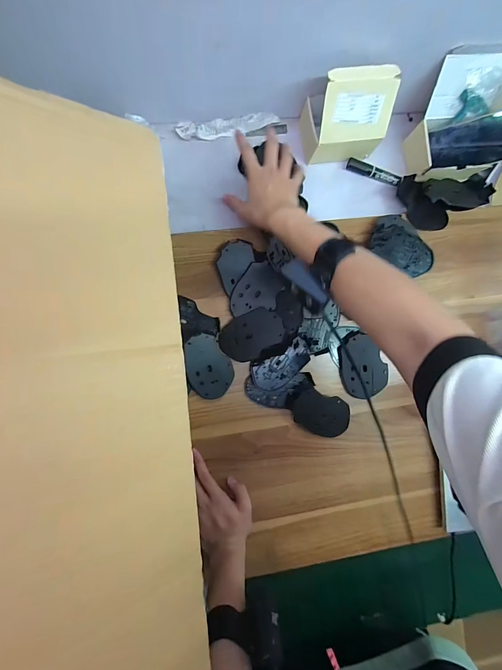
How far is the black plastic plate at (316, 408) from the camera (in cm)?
51.8
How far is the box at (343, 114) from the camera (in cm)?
50.7
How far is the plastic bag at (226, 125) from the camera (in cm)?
54.3
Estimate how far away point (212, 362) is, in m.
0.498
